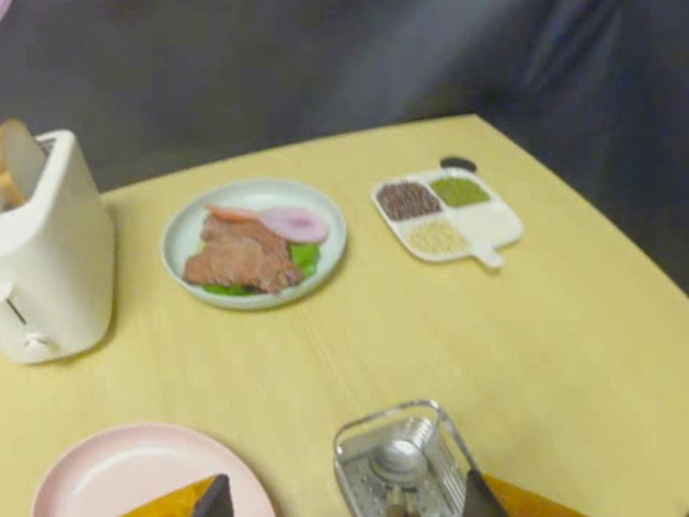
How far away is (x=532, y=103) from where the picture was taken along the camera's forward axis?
2.795ft

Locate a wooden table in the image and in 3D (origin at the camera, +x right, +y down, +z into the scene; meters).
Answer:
(576, 371), at (0.224, 0.120, 0.400)

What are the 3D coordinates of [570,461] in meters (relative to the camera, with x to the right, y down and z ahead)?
(0.191, 0.191, 0.325)

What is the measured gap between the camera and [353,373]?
15.69 inches

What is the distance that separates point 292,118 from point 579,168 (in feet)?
2.26

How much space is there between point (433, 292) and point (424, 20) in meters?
0.53

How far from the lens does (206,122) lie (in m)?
0.69

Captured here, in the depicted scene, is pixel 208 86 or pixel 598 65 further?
pixel 598 65

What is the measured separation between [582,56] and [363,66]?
18.58 inches

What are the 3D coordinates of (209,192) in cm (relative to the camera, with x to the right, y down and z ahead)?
(-16.4, -9.5, 55.3)

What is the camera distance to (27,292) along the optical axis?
0.31 meters

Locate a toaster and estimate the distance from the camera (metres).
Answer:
(32, 264), 0.303 metres

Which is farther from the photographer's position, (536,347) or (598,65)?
(598,65)

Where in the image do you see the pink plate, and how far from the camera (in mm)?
[118,479], 294 mm

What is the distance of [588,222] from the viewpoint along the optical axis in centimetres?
59.4

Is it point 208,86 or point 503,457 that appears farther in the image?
point 208,86

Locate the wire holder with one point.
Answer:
(354, 471)

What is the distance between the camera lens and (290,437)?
34.6 centimetres

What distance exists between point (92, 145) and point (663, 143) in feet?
3.34

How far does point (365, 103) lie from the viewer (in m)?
0.76

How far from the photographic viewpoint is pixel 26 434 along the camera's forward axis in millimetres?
320
